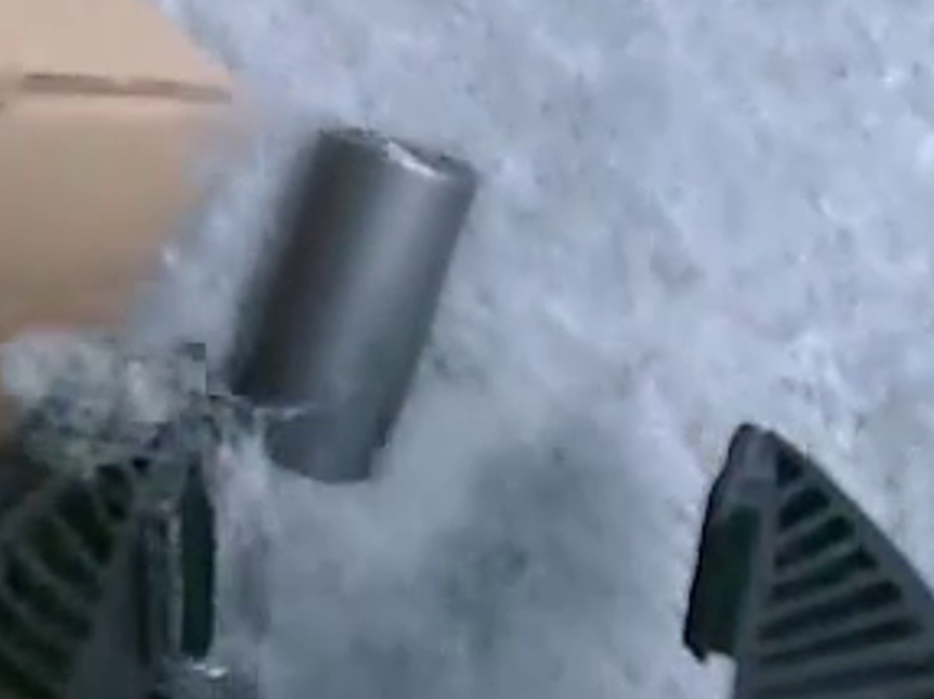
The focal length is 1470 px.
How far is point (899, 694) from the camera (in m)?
0.092
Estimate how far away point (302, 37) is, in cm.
16.2
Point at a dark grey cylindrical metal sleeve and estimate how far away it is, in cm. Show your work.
Pixel: (344, 298)
Endpoints: (284, 464), (404, 143)
Span in pixels = √((404 − 284)² + (464 − 143)²) = 343 px
Real span ≈ 3.5 cm
Depth = focal length × real span / span in pixels = 1470 × 3.5 / 343 = 15.0 cm
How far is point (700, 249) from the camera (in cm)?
14.6
